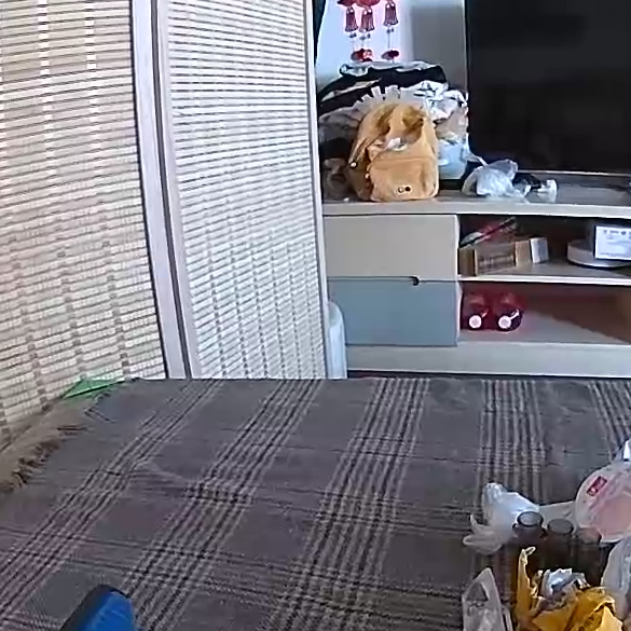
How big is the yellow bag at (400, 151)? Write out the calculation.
Actual size ≈ 22.7 cm
Opposite edges: (352, 151), (437, 151)
Size in pixels = 437 - 352 = 85 px
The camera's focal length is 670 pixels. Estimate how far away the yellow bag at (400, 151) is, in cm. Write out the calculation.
Distance = focal length · actual size / size in pixels = 670 · 22.7 / 85 = 178.9 cm
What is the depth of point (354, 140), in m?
1.715
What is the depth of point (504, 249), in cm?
175.2
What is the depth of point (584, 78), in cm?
179.7
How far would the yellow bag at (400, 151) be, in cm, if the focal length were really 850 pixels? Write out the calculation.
Distance = focal length · actual size / size in pixels = 850 · 22.7 / 85 = 227.0 cm
